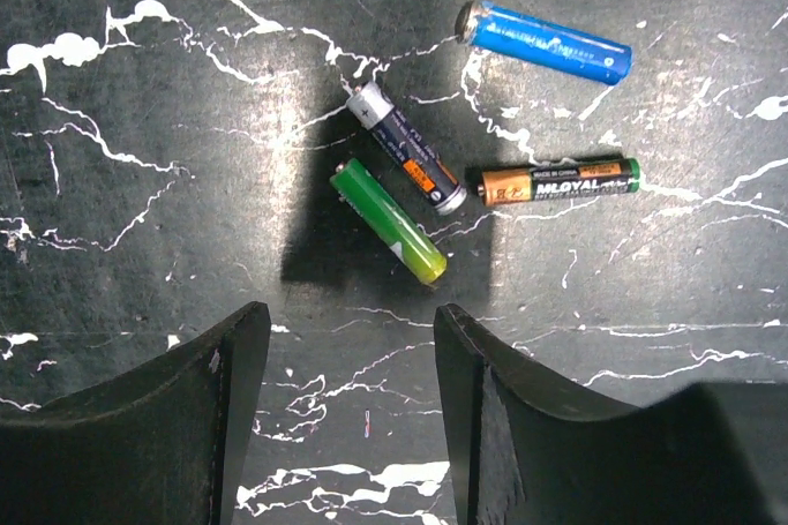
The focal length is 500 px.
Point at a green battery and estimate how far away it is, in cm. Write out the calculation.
Position in the image: (372, 202)
Endpoints: (339, 166), (439, 276)
Span in the image = √((439 − 339)² + (276 − 166)²) = 149 px
Real span ≈ 4.4 cm
Depth = focal length × real span ÷ span in the image = 500 × 4.4 ÷ 149 = 14.8 cm
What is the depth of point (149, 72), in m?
0.14
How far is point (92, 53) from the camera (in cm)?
14.2
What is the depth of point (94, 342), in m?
0.18
